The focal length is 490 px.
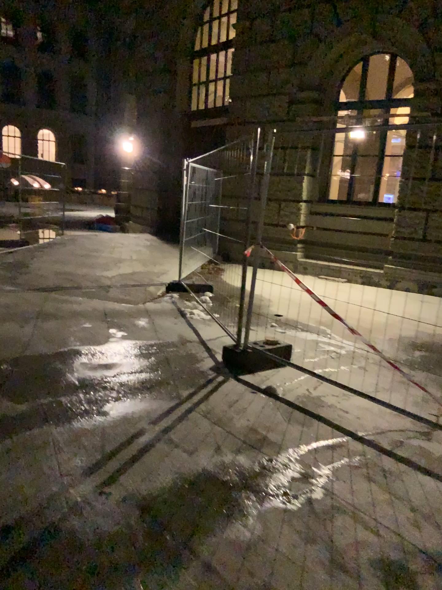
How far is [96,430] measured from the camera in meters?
2.83

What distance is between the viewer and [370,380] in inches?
162

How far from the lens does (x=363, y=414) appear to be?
11.2 feet

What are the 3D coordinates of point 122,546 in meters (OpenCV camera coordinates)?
(-0.39, 1.02, 1.95)

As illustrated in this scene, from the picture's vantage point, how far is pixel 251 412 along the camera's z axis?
330 cm

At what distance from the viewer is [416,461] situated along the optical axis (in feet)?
9.27

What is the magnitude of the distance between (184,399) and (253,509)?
4.17ft

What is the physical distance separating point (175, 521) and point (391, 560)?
35.6 inches

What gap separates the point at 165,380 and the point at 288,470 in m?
1.40

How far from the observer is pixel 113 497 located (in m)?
2.23

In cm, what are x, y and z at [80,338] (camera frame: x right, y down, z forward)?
(-129, 46, 453)

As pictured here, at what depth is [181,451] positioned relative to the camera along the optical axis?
270 cm

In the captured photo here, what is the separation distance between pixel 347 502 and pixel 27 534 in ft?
4.71

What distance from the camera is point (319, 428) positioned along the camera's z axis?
3139 mm

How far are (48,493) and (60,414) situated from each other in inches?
32.4

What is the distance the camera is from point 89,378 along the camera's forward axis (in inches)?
143

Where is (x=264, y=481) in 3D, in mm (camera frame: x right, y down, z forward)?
(225, 975, 2475)
